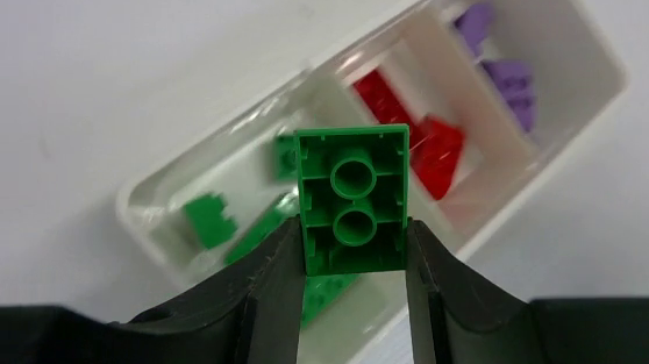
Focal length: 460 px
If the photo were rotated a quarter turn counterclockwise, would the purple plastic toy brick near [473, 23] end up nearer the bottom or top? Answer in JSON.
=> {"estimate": "top"}
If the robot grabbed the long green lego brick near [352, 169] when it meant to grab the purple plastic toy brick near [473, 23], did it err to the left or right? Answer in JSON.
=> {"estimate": "left"}
